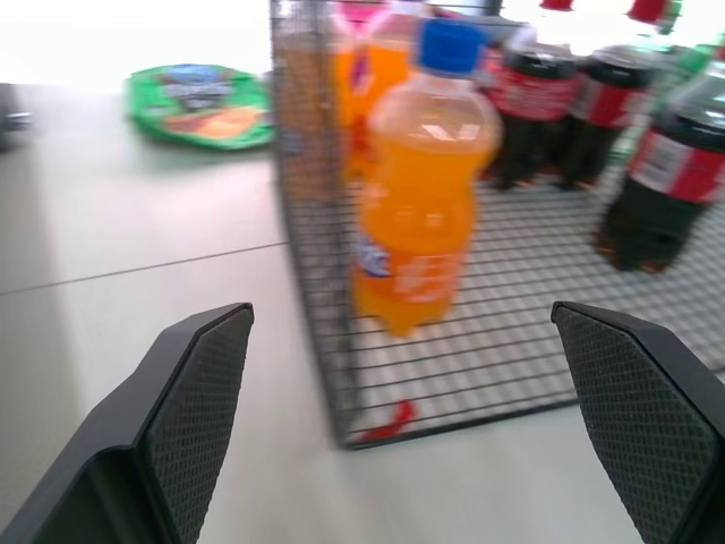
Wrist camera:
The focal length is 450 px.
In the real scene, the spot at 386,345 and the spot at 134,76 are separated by 419 mm, point to point.
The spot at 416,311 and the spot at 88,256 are 222 mm apart.
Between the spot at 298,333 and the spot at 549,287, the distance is 178 mm.
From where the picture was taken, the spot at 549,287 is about 310 mm away.
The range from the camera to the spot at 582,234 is 366 mm.
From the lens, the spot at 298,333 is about 259 mm away.
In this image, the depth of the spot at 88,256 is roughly 299 mm.
